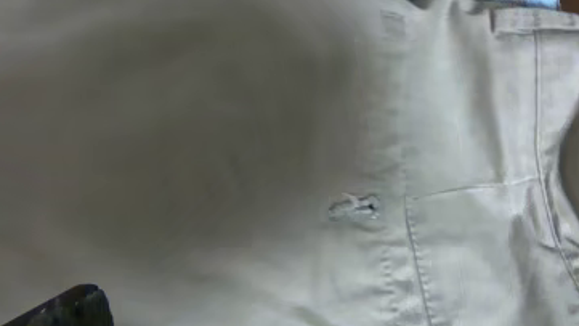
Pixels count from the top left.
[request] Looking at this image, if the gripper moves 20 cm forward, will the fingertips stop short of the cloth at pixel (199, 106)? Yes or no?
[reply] No.
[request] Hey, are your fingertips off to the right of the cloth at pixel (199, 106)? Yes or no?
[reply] Yes.
